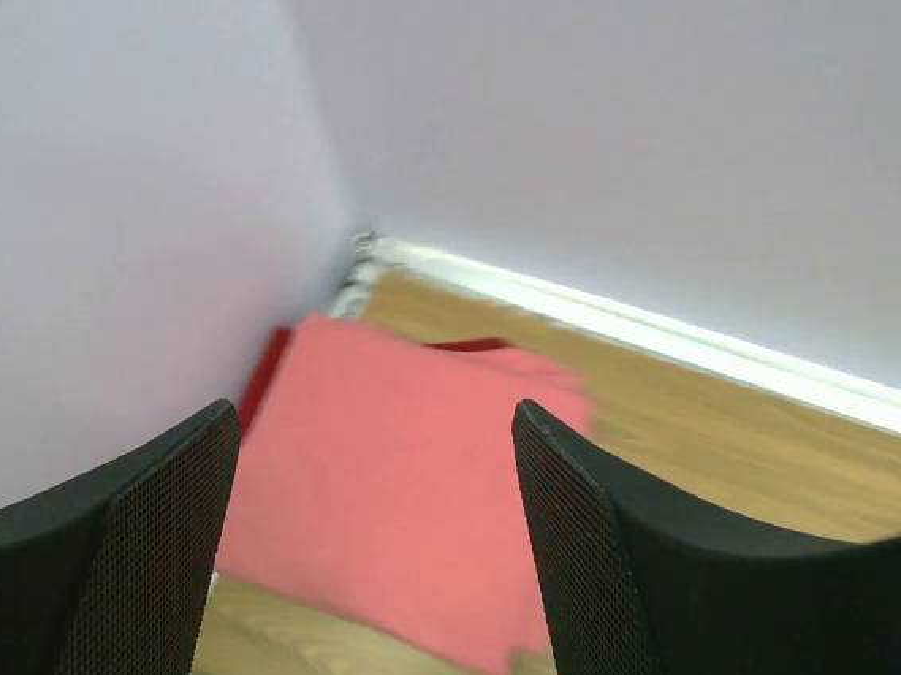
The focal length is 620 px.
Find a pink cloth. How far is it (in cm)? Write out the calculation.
Position in the image: (379, 515)
Edges: (376, 627), (439, 350)
Size in pixels = √((439 − 376)² + (627 − 350)²) = 284 px
Real size ≈ 21.6 cm
Distance = focal length × real size / size in pixels = 620 × 21.6 / 284 = 47.2 cm
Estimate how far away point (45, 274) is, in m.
0.33
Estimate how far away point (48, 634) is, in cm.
7.0
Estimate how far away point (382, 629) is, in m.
0.44
